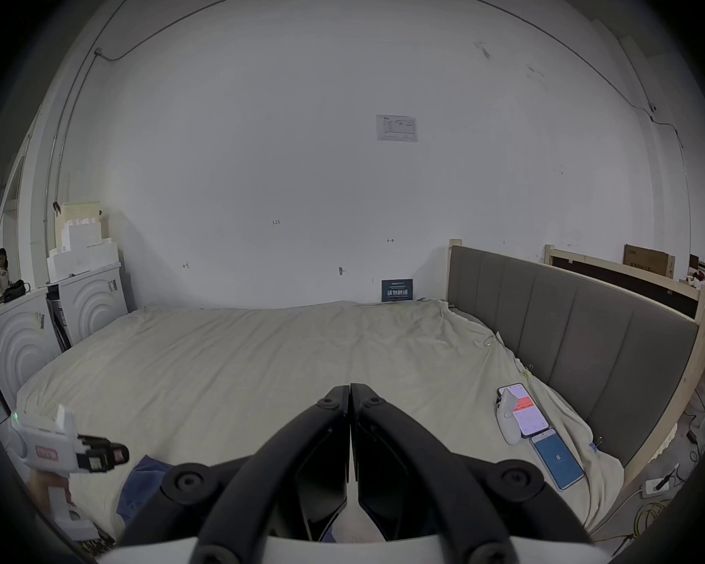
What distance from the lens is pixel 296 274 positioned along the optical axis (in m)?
1.23

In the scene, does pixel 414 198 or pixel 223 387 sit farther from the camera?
pixel 414 198

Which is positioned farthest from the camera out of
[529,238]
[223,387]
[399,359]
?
[529,238]

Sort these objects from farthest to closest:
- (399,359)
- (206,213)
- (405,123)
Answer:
(206,213), (405,123), (399,359)

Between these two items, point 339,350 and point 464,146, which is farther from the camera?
point 464,146

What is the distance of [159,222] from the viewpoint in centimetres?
112.6

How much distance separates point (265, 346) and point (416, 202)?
101.5 cm

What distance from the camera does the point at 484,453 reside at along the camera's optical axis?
309mm

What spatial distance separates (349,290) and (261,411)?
866 millimetres

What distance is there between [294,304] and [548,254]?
1725mm

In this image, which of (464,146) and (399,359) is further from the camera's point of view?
(464,146)

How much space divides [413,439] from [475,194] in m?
1.41

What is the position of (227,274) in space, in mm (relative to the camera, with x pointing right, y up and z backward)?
(-729, 45, -1219)

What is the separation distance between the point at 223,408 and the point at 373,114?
1.43 m

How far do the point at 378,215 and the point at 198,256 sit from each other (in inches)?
42.87

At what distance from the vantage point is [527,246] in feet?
4.03

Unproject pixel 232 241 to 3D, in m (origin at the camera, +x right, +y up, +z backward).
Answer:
(-0.681, 0.232, -1.179)

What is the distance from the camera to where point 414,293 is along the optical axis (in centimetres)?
127.7

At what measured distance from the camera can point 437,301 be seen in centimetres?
113.4

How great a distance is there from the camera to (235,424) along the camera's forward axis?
0.41 meters

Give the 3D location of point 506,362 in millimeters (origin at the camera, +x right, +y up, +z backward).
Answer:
(445, -230, -537)

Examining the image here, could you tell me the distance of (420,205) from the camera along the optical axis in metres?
1.17

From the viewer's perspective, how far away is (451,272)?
1.11m
